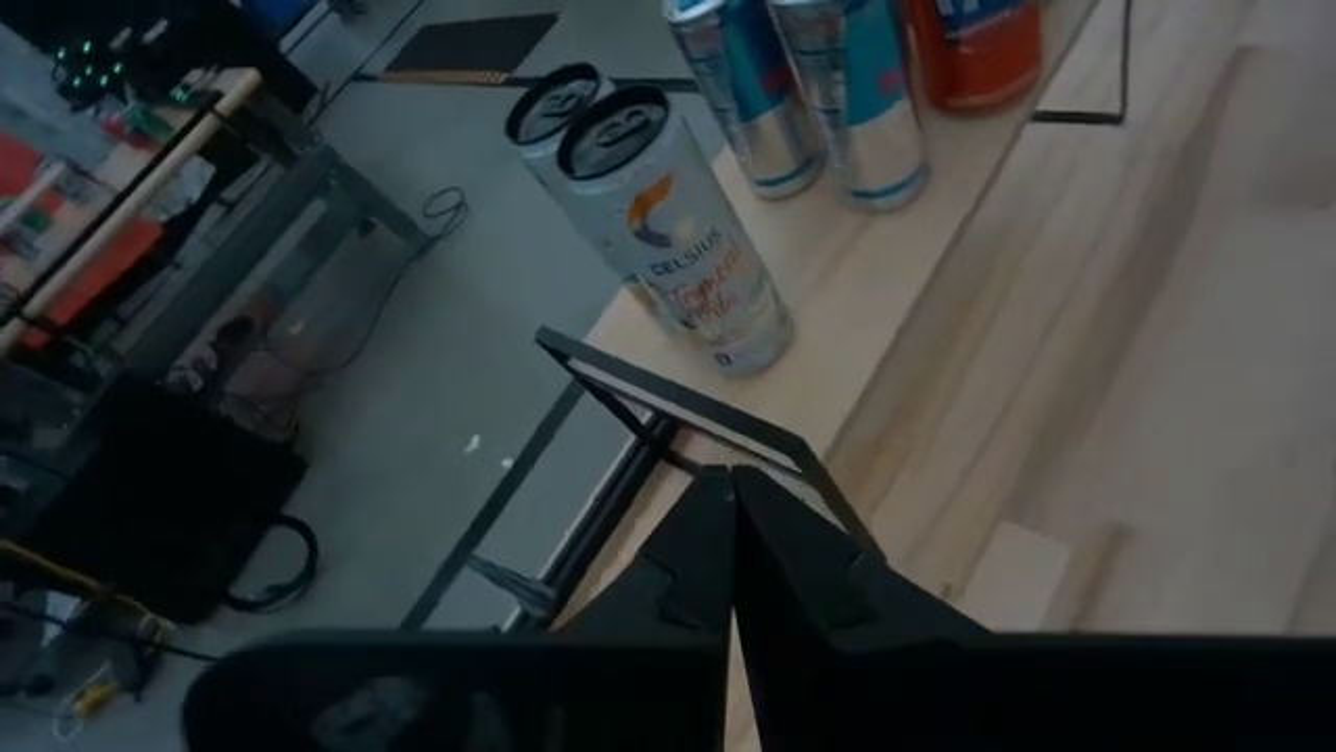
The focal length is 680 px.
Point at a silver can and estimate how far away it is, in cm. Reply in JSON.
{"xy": [633, 163], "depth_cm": 26.7}
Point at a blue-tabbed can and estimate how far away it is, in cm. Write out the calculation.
Location: (842, 34)
Opposite edges: (812, 112), (908, 77)
Size in pixels = sqrt((908 - 812)**2 + (112 - 77)**2) = 102 px
Actual size ~ 4.9 cm
Distance = focal length * actual size / size in pixels = 680 * 4.9 / 102 = 32.7 cm
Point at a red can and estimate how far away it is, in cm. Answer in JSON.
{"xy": [975, 34], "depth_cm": 35.3}
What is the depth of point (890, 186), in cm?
37.7
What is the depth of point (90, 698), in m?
2.130
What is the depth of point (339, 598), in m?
1.874
